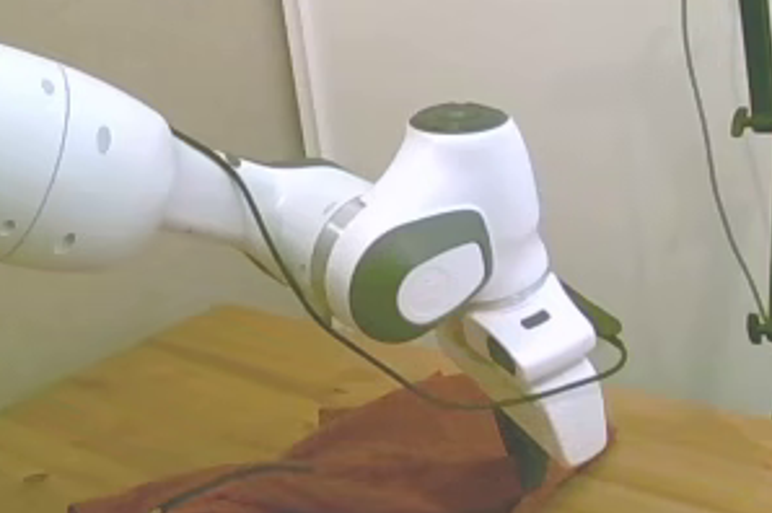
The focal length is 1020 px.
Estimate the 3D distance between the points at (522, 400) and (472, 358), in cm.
7.3
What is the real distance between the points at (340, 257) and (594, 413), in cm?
21.7
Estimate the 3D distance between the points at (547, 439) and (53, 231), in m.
0.41
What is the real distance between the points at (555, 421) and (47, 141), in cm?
40.0
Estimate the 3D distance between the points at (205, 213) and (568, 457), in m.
0.31
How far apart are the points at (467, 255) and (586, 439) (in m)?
0.17
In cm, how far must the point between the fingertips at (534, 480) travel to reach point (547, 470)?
2.0
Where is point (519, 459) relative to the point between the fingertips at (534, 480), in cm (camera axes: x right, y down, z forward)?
-1.6, -2.2, -1.8
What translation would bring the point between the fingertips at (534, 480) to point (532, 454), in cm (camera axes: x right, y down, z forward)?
-0.7, -3.1, -3.4
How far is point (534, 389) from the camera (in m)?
0.70
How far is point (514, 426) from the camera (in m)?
0.81
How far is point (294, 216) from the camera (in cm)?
70.7
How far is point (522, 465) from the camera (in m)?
0.83
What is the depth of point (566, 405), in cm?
70.3
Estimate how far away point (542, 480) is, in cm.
84.4
